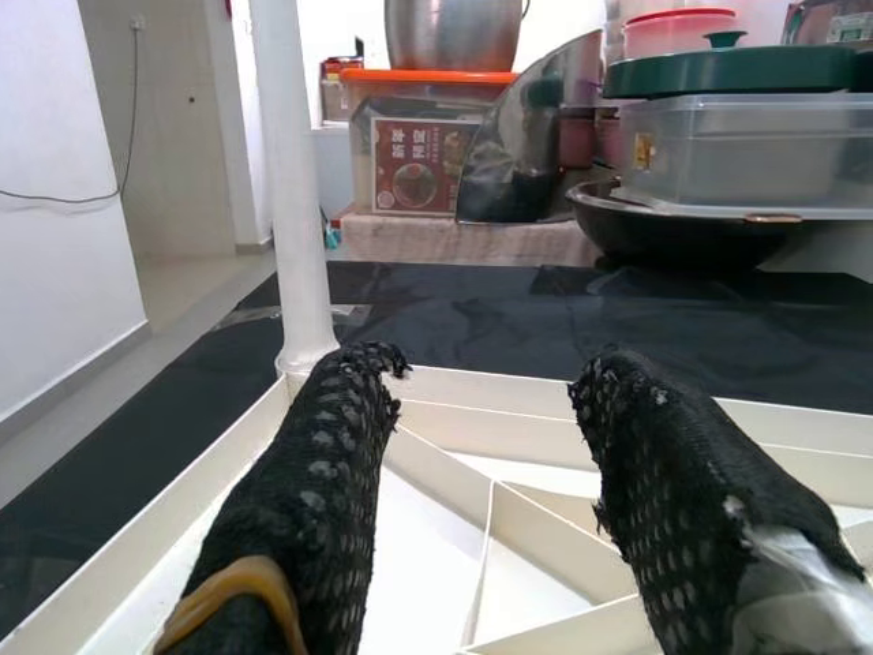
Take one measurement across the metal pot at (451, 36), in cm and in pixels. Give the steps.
Physical span ≈ 26.0 cm
Edges: (386, 36), (517, 36)
Span in pixels = 517 − 386 = 131 px
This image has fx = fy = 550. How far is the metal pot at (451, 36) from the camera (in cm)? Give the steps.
Distance from the camera = focal length × physical span ÷ span in pixels = 550 × 26.0 ÷ 131 = 109.2 cm
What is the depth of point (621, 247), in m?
0.827
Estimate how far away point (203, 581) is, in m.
0.061
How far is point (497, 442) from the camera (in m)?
0.354
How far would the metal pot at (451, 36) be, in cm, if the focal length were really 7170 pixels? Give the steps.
Distance from the camera = focal length × physical span ÷ span in pixels = 7170 × 26.0 ÷ 131 = 1423.1 cm
